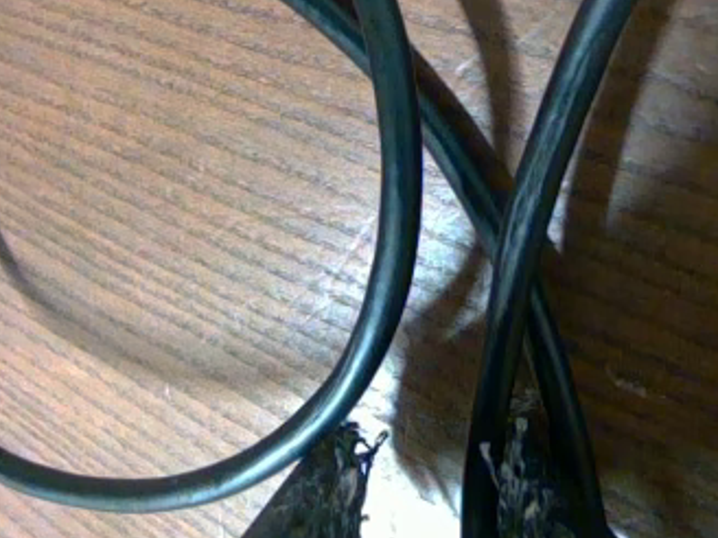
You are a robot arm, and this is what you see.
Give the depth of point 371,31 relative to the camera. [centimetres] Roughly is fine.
8 centimetres

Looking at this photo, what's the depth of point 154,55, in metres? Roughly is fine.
0.11 metres

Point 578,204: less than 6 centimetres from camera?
Nope

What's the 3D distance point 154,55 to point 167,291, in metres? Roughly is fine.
0.04 metres

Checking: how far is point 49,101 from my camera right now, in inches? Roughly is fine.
5 inches

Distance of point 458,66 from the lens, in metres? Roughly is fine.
0.09 metres

